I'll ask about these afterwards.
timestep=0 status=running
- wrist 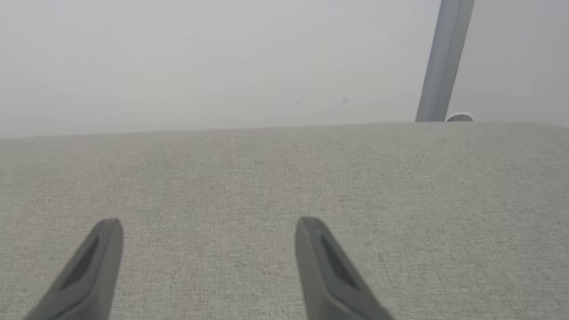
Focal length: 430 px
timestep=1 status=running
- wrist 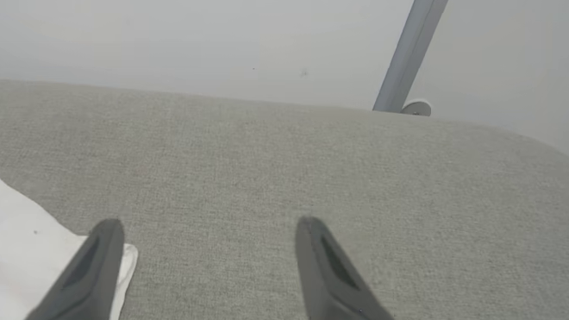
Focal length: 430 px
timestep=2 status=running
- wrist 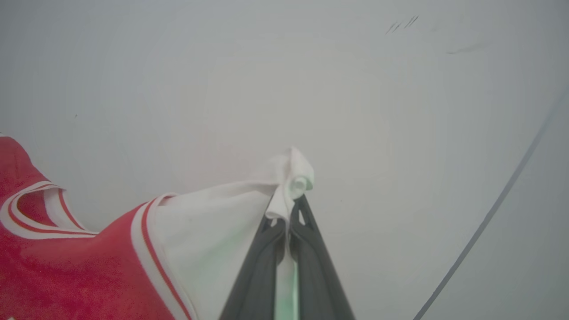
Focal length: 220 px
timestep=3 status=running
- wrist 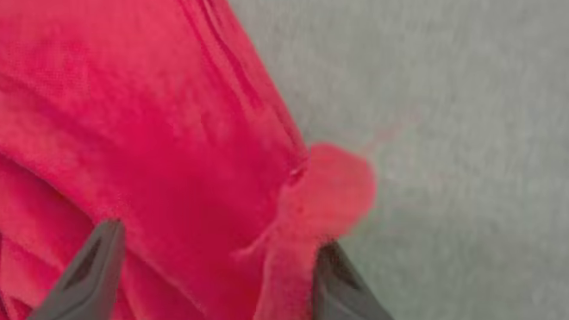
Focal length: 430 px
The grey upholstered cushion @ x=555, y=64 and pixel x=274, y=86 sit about 12.5 cm from each other.
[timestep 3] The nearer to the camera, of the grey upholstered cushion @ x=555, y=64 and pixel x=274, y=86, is pixel x=274, y=86.
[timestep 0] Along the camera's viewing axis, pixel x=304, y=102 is 62.1 cm out.
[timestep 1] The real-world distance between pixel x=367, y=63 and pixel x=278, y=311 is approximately 41.9 cm.
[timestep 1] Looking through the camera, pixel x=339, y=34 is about 53.9 cm away.
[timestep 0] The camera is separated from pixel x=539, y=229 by 32.6 cm.
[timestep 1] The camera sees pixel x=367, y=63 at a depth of 57.2 cm.
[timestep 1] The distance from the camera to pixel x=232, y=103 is 38.7 cm.
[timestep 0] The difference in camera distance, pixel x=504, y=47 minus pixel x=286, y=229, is 37.9 cm.
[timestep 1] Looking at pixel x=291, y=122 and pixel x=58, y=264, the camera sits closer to pixel x=58, y=264.
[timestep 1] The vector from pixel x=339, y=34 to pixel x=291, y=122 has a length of 21.1 cm.
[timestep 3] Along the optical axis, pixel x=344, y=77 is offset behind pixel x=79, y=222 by 4.5 cm.
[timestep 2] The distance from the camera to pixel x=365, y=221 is 39.0 cm.
